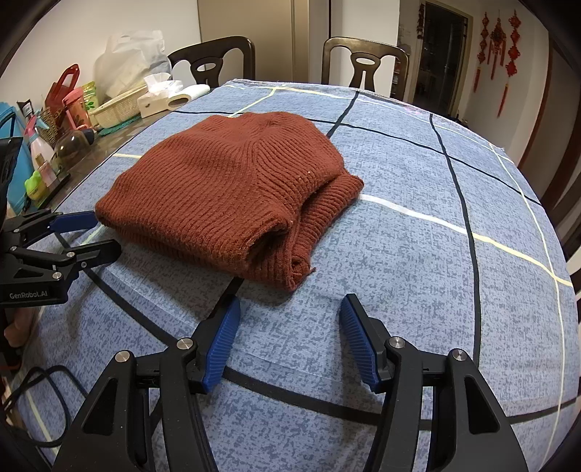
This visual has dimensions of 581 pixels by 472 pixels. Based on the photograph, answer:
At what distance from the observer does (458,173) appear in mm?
210

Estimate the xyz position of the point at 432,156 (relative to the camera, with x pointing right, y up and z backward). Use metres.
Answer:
(0.188, 0.114, -0.231)

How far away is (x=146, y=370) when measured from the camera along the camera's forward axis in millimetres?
60

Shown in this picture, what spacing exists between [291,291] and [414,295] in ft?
0.252

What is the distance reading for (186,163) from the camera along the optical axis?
6.18 inches

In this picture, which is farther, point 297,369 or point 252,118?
point 252,118

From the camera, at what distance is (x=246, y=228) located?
0.348 feet

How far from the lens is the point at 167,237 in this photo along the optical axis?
11.4 centimetres

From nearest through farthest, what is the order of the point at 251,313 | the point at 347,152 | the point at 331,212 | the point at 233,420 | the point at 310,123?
the point at 233,420
the point at 251,313
the point at 331,212
the point at 310,123
the point at 347,152

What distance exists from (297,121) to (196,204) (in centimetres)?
13.6

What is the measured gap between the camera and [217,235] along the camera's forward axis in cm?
10.6

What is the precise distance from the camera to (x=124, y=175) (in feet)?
0.476

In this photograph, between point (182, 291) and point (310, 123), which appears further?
point (310, 123)

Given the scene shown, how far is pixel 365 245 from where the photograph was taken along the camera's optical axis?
146 millimetres

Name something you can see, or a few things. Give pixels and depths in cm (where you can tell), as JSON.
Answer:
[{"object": "sweater", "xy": [225, 196], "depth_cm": 12.7}, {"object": "black cable", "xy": [66, 406]}]

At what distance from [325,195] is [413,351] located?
11.3 cm

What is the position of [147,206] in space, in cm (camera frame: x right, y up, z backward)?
(-9.4, 2.5, -12.6)

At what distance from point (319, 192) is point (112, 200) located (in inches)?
6.45
